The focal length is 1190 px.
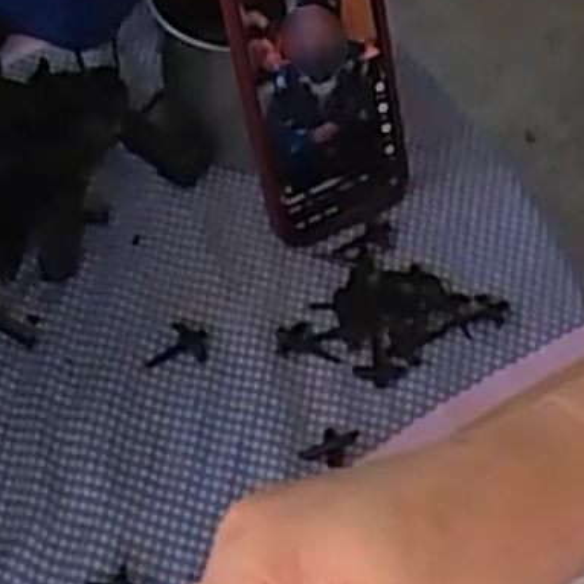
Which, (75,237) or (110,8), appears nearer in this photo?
(75,237)

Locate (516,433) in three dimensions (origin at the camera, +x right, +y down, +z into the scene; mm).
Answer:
(51, 32, 276)

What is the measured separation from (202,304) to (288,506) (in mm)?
309

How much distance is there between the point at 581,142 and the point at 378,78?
113.1 centimetres

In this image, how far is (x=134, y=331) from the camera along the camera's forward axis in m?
0.560

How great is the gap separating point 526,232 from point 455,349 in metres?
0.083

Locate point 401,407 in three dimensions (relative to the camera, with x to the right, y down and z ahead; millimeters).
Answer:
(49, 51, 540)

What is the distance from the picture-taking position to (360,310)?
1.867 feet

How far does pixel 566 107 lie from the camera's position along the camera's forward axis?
1.737 meters

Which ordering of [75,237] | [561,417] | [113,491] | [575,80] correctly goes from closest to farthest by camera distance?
[561,417]
[113,491]
[75,237]
[575,80]

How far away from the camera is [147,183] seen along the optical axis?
1.997ft

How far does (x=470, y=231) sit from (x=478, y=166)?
0.159ft

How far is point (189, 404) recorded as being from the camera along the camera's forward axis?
0.542m

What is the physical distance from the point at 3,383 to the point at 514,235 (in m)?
0.260

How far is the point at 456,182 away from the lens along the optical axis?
2.052ft

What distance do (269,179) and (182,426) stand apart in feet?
0.406

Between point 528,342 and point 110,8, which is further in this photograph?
point 110,8

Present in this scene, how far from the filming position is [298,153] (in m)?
0.564

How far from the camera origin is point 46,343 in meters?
0.556

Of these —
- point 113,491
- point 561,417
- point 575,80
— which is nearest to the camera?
point 561,417

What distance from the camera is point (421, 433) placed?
533 millimetres

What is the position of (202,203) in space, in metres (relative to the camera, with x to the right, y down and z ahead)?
(-0.046, -0.045, 0.605)

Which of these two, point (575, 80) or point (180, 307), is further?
point (575, 80)
